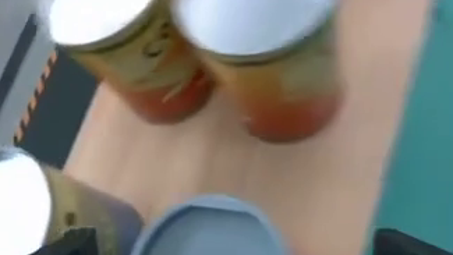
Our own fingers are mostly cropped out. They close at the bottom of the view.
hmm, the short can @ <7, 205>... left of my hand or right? Left.
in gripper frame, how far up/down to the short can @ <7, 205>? Down: 2.6 centimetres.
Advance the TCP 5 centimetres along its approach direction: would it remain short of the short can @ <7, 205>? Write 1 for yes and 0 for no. 1
